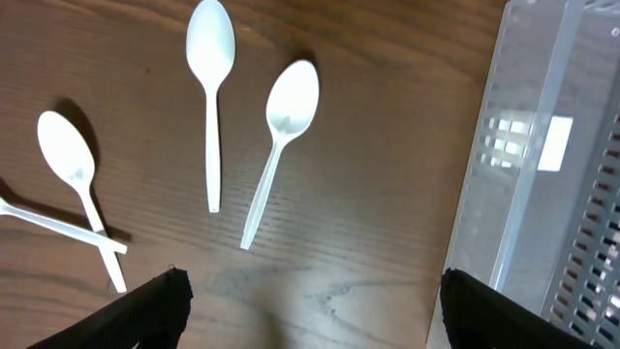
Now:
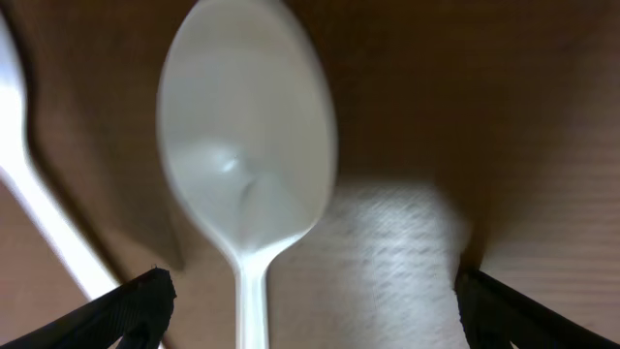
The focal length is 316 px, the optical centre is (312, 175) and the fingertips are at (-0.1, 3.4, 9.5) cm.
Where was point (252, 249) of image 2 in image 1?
[283, 133]
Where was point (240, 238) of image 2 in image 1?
[280, 127]
